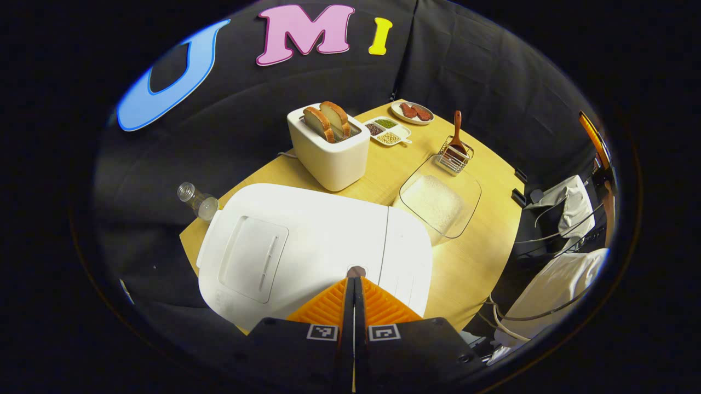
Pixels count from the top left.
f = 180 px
Checking: how far is the surface at x=350, y=161 from my camera right now? I need it in cm. Round it. Digits only. 36
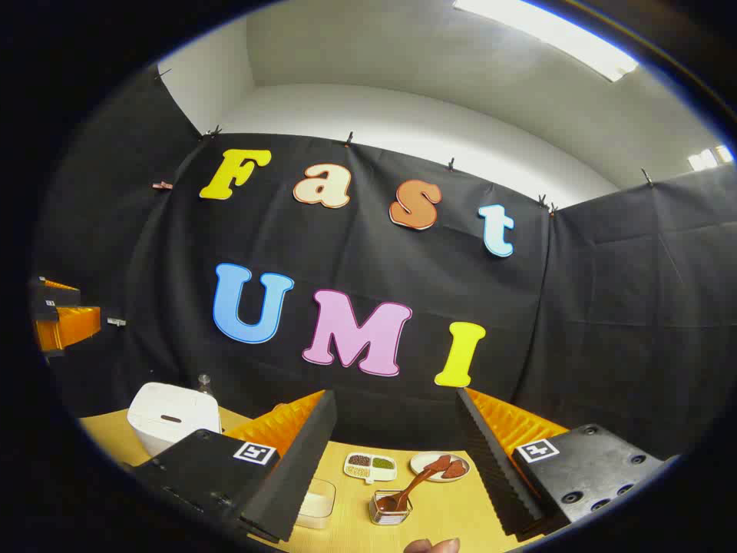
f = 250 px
Checking: how far is the surface at x=410, y=312 from my camera right now? I need it in cm. Round it. Digits only. 90
